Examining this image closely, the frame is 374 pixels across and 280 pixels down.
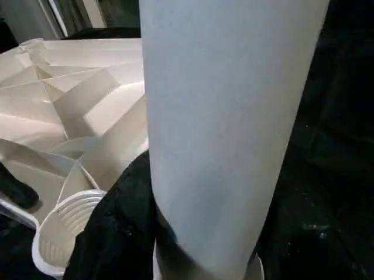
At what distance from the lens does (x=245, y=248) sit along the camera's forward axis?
72 mm

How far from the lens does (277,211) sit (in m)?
0.07

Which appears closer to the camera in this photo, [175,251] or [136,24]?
[175,251]

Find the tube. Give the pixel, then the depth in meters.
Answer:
[228,129], 0.053 meters

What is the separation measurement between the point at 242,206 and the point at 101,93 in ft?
1.17

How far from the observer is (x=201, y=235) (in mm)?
67

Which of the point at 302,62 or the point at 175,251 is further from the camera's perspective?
the point at 175,251

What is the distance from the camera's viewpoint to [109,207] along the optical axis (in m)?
0.06

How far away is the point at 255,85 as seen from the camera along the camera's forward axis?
4.9cm

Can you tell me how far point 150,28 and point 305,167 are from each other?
8.53 inches

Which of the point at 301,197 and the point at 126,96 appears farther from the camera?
the point at 126,96

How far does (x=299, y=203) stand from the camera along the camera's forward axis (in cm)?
6.5

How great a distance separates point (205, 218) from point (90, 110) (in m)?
0.32

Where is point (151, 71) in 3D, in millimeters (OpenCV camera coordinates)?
(-9, -17, 56)

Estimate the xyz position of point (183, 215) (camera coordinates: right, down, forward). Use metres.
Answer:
(-0.001, 0.022, 0.065)

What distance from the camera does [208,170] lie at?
5.8 centimetres

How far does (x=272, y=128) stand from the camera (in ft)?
0.18

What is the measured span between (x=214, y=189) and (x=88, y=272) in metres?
0.03
